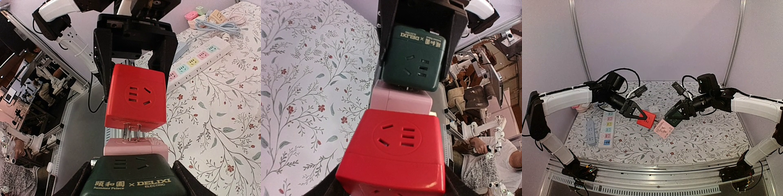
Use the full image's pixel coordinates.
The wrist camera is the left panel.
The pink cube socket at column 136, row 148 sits 4.5 inches from the camera.
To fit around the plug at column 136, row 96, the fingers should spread 2.2 inches.
